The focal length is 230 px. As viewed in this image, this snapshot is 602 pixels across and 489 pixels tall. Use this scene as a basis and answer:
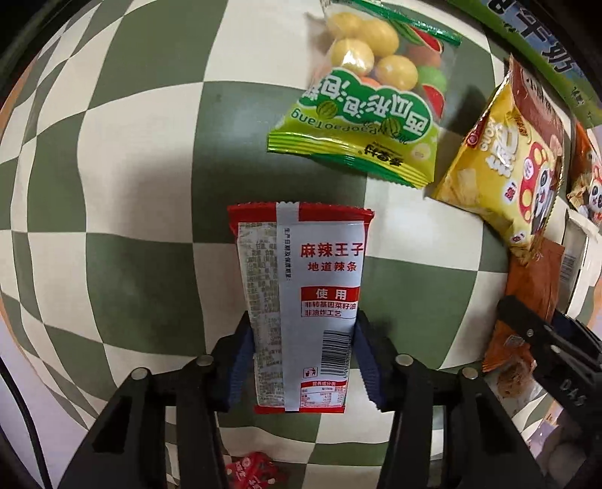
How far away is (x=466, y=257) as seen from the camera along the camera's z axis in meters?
0.12

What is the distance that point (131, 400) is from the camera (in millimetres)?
46

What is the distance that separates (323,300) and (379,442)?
17.4cm

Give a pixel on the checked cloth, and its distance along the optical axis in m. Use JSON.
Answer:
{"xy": [131, 150], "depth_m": 0.093}

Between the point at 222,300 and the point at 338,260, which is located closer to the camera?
the point at 338,260

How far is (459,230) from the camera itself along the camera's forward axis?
117 mm

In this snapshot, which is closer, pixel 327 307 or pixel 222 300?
pixel 327 307

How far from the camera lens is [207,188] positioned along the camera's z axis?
10.2 centimetres

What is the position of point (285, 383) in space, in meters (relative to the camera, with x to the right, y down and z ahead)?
(-0.007, 0.064, 0.100)

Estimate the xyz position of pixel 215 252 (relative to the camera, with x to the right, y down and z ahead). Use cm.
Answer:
(-4.2, 0.0, 10.9)

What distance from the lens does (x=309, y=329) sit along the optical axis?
0.09 meters

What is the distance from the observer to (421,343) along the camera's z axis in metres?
0.13

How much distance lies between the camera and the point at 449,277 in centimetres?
12.2

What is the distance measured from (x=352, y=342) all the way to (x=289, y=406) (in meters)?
0.05

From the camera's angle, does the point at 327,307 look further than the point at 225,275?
No

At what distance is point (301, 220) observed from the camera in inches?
3.13

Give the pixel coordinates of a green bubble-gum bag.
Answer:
(369, 101)
